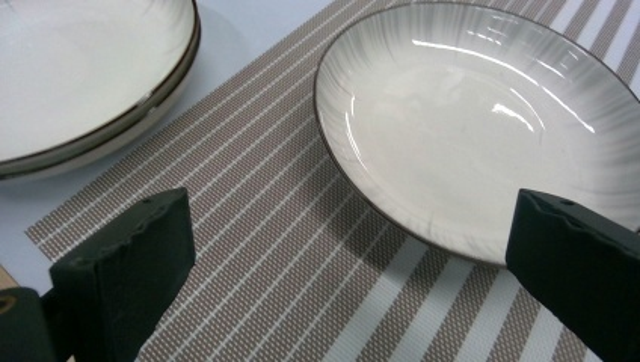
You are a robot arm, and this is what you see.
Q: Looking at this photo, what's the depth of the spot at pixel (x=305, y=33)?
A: 246 mm
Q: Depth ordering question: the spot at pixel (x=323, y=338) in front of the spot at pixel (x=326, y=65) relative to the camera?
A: yes
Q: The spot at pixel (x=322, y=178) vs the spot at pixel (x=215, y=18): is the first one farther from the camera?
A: no
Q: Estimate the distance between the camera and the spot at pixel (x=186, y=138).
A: 195 mm
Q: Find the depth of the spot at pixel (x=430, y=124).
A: 199 mm
